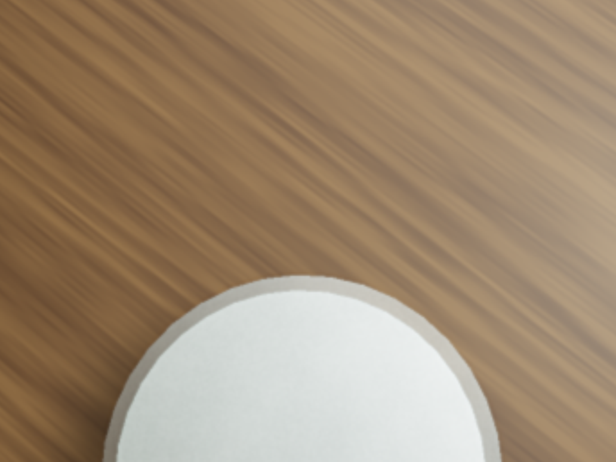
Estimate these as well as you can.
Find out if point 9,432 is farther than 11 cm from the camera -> Yes.
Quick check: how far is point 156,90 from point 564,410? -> Around 13.2 cm.
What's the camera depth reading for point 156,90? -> Around 25.8 cm.
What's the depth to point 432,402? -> Around 20.3 cm.
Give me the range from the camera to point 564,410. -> Around 23.5 cm.
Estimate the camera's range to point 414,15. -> Around 25.9 cm.
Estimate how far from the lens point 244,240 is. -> Around 24.8 cm.
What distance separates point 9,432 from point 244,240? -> Around 7.5 cm.
